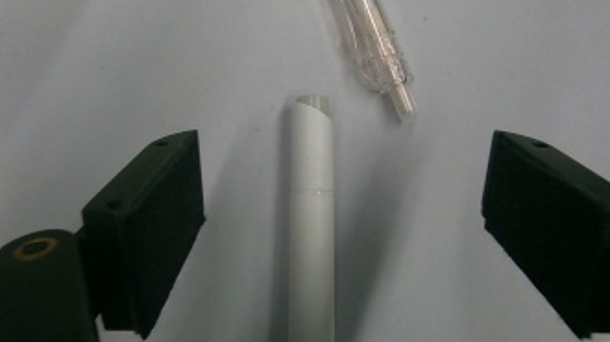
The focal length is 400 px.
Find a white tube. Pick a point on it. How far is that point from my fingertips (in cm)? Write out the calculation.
Where the fingertips would meet: at (342, 156), depth ~ 11.4 cm
White tube: at (313, 213), depth ~ 11.5 cm
Ahead = object depth - fingertip depth = 11.5 - 11.4 = 0.1 cm
Right of the fingertips ~ -0.8 cm
Down from the fingertips ~ 1.7 cm
Distance = sqrt(ahead**2 + right**2 + down**2) = sqrt(0.1**2 + (-0.8)**2 + 1.7**2) = 1.9 cm
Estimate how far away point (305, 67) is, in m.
0.136
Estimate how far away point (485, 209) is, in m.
0.095
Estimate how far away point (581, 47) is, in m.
0.156
